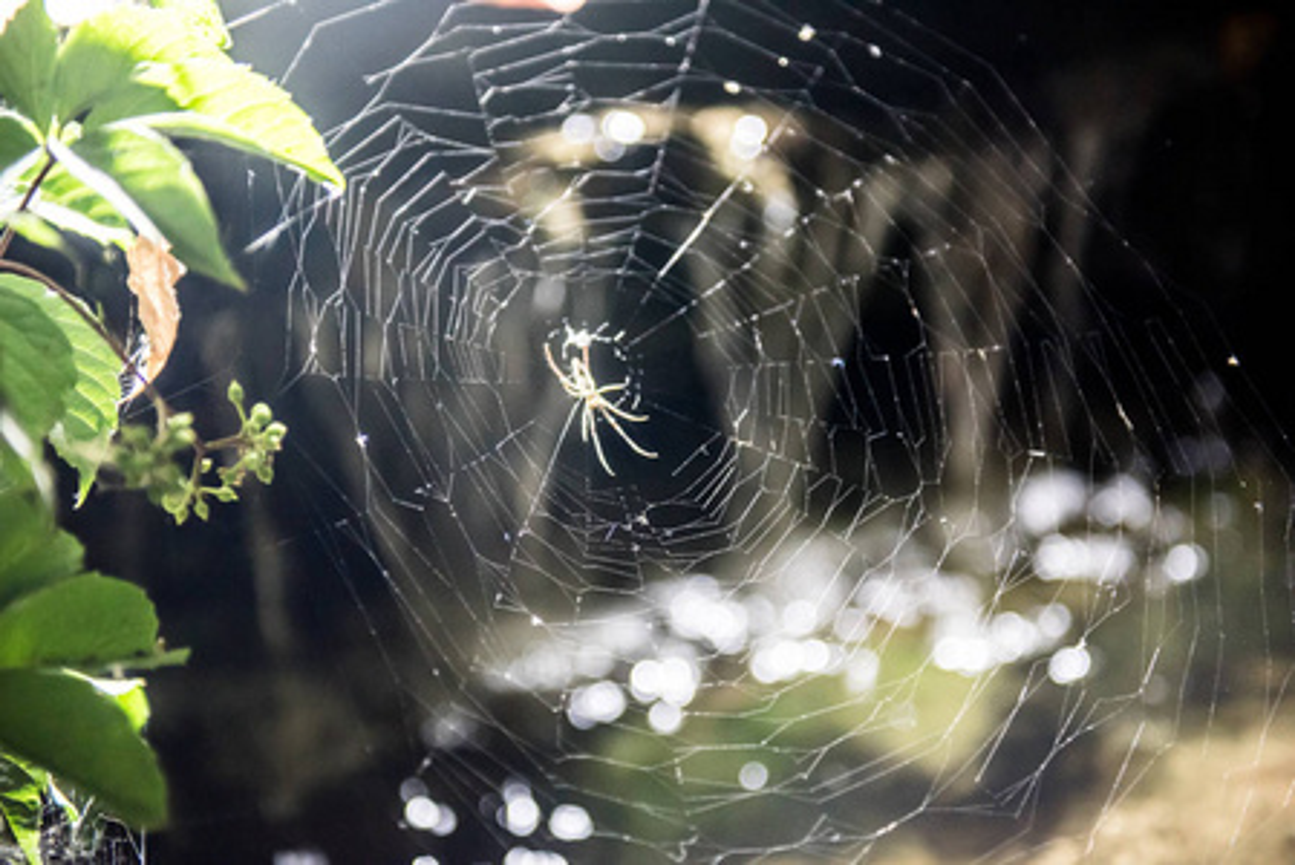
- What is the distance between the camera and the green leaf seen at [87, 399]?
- Around 12.4 inches.
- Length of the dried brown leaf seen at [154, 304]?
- Around 1.2 inches.
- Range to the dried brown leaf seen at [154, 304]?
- Around 12.1 inches.
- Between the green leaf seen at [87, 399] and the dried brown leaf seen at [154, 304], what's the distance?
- Around 1.0 inches.
